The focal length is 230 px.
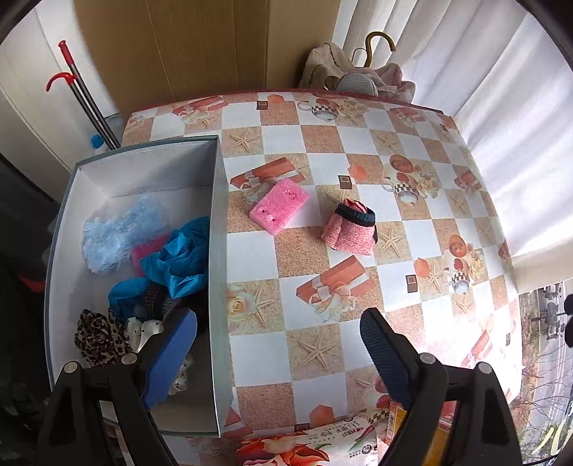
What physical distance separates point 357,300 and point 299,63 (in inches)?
26.00

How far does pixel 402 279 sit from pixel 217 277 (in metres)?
0.24

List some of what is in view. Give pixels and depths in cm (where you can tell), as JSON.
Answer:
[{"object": "leopard-print scarf", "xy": [96, 336], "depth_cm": 14.5}, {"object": "mop handle", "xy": [85, 94]}, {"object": "grey box", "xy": [219, 233]}, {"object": "pink sponge", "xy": [280, 205], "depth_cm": 28.4}, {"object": "rolled pink knit sock", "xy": [351, 231], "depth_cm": 26.6}, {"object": "white dotted cloth", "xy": [143, 331], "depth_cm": 16.9}]

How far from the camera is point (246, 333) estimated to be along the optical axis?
24.5 cm

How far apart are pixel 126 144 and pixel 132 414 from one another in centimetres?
43.3

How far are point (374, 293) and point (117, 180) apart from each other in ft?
1.26

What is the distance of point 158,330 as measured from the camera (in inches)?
7.09

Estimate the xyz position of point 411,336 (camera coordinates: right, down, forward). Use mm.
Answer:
(173, 139, 260)

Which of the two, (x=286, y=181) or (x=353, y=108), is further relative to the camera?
(x=353, y=108)

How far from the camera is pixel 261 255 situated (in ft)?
0.92

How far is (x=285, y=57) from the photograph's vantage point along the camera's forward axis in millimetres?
476

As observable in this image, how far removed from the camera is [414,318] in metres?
0.27

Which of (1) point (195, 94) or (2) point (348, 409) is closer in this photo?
(2) point (348, 409)

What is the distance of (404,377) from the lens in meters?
0.06

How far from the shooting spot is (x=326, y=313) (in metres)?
0.26

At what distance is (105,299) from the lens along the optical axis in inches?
9.11

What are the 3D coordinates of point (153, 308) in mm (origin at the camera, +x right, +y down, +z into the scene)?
(-138, 77, 202)

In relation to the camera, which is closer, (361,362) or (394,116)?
(361,362)
